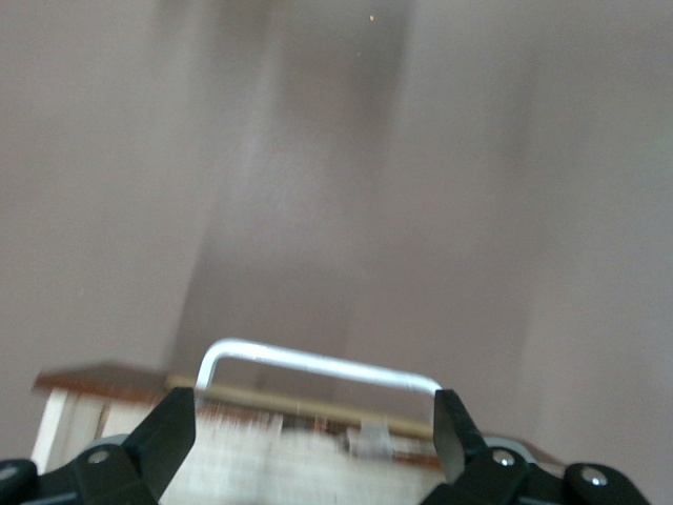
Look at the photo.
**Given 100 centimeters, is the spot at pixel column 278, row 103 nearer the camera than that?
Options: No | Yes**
Yes

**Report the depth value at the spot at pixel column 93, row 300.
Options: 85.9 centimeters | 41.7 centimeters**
41.7 centimeters

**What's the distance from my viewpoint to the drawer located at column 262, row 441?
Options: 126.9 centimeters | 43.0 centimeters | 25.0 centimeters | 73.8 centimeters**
25.0 centimeters

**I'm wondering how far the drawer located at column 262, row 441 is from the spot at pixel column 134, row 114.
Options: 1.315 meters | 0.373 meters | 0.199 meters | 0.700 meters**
0.373 meters

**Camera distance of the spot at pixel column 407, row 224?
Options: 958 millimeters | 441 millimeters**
441 millimeters

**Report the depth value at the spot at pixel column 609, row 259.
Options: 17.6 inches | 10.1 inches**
17.6 inches

